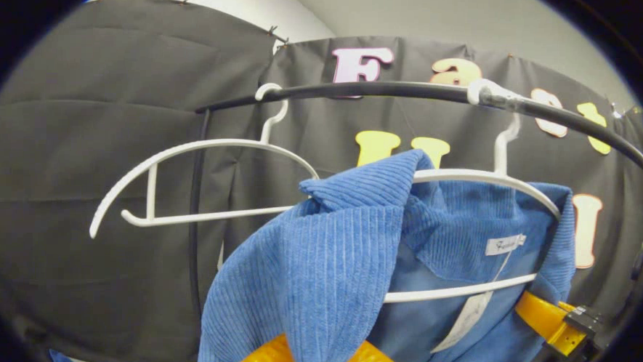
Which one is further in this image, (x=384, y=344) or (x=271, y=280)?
(x=384, y=344)

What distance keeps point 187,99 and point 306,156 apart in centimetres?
56.2

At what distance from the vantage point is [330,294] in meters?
0.08

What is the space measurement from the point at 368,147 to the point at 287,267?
764mm

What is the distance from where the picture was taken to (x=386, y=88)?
201mm

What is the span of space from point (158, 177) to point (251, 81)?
65.5 centimetres

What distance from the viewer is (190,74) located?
0.77m

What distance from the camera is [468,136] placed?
2.260 feet

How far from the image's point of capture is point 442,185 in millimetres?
148

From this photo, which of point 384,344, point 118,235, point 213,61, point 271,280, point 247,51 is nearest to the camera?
point 271,280

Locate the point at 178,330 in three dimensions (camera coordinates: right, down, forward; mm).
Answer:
(-638, 724, 668)

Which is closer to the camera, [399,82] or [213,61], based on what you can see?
[399,82]

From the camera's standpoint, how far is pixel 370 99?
2.797 ft

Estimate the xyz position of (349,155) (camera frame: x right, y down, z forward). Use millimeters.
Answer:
(104, -106, 842)

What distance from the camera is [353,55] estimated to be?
891 millimetres

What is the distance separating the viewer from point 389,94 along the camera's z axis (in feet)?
0.67

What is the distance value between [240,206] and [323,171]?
15.05 inches

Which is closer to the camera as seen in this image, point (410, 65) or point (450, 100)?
point (450, 100)

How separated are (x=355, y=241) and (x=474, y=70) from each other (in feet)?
3.24

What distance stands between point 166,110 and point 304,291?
0.93 m

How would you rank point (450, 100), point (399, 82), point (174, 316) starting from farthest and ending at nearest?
1. point (174, 316)
2. point (399, 82)
3. point (450, 100)

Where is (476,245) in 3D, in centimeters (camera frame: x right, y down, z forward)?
(11.8, 5.1, 14.0)

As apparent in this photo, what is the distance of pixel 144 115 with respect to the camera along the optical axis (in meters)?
0.64
